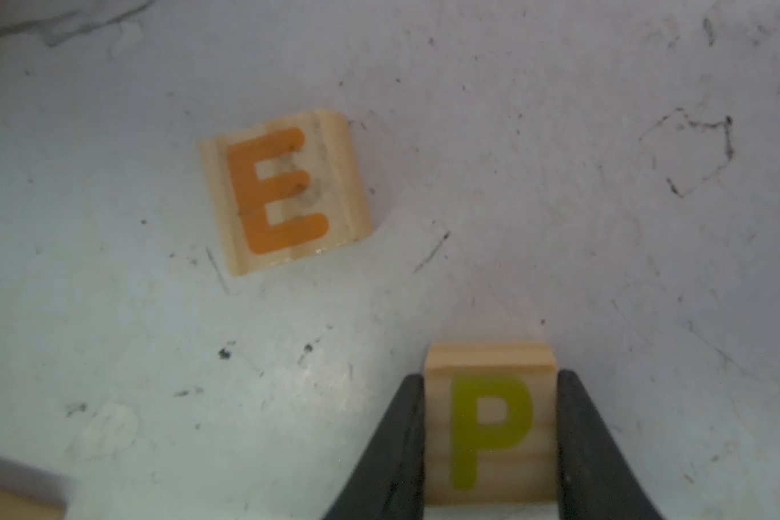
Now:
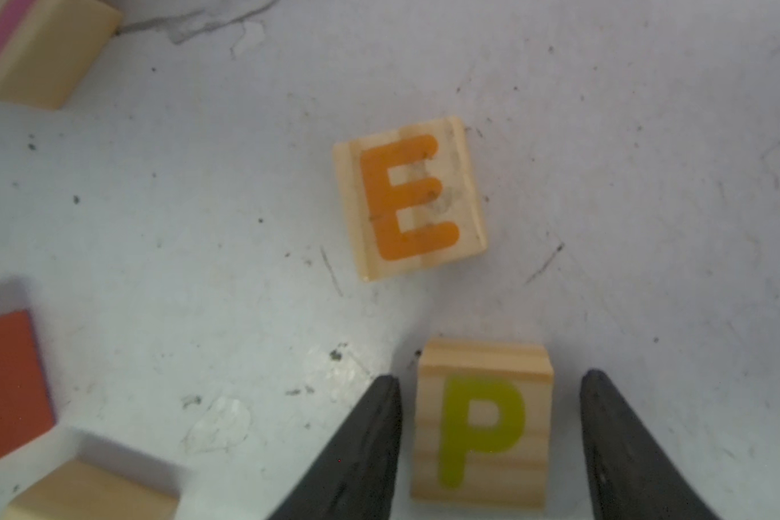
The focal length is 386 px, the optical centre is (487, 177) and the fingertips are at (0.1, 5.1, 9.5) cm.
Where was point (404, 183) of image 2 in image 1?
[271, 177]
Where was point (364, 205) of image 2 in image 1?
[232, 200]
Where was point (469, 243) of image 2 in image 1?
[339, 233]
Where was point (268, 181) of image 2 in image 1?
[149, 181]
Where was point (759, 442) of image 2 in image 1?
[646, 416]
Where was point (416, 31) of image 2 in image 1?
[297, 26]
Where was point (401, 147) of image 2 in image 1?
[267, 141]
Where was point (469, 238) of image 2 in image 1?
[339, 228]
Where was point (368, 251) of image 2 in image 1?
[238, 246]
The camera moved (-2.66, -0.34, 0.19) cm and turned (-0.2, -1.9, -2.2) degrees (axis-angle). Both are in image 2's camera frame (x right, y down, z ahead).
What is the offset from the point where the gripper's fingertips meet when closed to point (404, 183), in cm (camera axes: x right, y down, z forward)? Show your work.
In image 1: (271, 177)
Lens distortion: small
With the camera's turn undone = (271, 177) rotated by (0.2, 1.9, 2.2) degrees = (288, 168)
Disparity in x = 288 − 404 = -116 px
Pixels from centre = 288 − 487 = -199 px
Depth = (focal length × move right − pixels from centre × move ahead) / disparity = (386 × (-2.66) − (-199) × 0.19) / (-116) = (-1026.76 − (-37.81)) / (-116) = -988.95 / (-116) = 8.5 cm
Right of the camera = (x − centre x) × depth / focal length = (404 − 487) × 8.5 / 386 = -1.8 cm
Down from the camera = (y − centre y) × depth / focal length = (183 − 177) × 8.5 / 386 = 0.1 cm
Offset = (right, down, depth) − fingertips = (-1.8, 0.1, 8.5) − (0.1, 5.1, 9.5) = (-1.9, -5.0, -1.0) cm
Would closing now pinch that exact spot? no
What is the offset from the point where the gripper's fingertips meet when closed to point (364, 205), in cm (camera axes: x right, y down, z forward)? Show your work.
In image 1: (232, 200)
Lens distortion: small
With the camera's turn undone = (232, 200) rotated by (0.2, 1.9, 2.2) degrees = (249, 189)
Disparity in x = 249 − 364 = -115 px
Pixels from centre = 249 − 487 = -238 px
Depth = (focal length × move right − pixels from centre × move ahead) / disparity = (386 × (-2.66) − (-238) × 0.19) / (-115) = (-1026.76 − (-45.22)) / (-115) = -981.54 / (-115) = 8.5 cm
Right of the camera = (x − centre x) × depth / focal length = (364 − 487) × 8.5 / 386 = -2.7 cm
Down from the camera = (y − centre y) × depth / focal length = (205 − 177) × 8.5 / 386 = 0.6 cm
Offset = (right, down, depth) − fingertips = (-2.7, 0.6, 8.5) − (0.1, 5.1, 9.5) = (-2.8, -4.5, -1.0) cm
Would closing now pinch that exact spot? no
